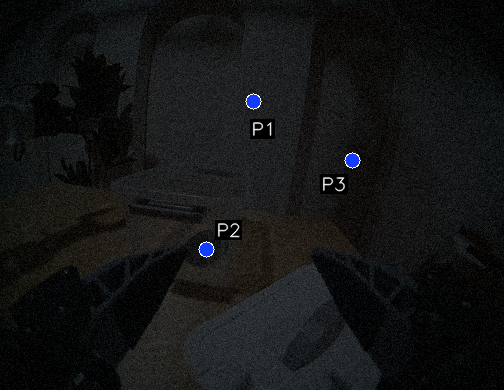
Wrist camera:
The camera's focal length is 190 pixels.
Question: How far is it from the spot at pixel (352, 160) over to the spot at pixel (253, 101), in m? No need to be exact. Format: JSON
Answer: {"value_m": 1.0}

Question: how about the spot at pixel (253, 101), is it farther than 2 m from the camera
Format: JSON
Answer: {"value": false}

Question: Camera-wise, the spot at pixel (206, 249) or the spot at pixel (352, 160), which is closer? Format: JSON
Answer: {"value": "spot at pixel (206, 249)"}

